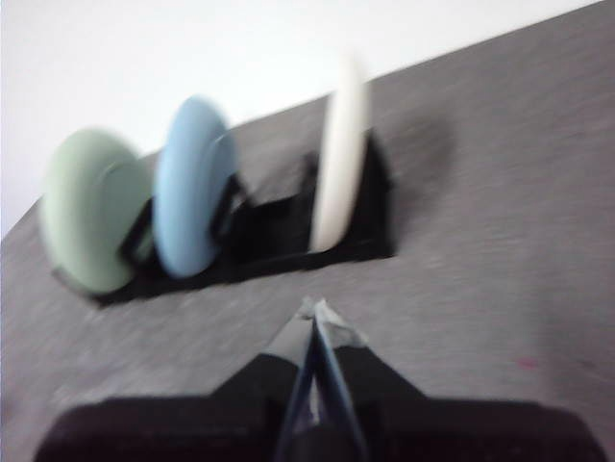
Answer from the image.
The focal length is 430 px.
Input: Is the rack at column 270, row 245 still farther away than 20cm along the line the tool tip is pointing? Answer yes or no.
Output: Yes.
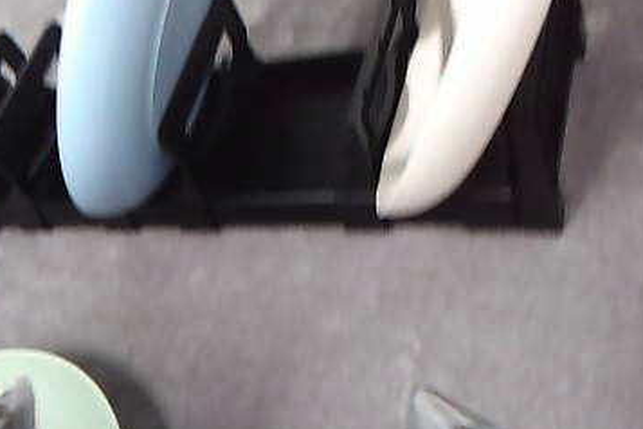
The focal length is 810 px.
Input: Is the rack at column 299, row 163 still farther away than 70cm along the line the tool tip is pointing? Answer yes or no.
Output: No.
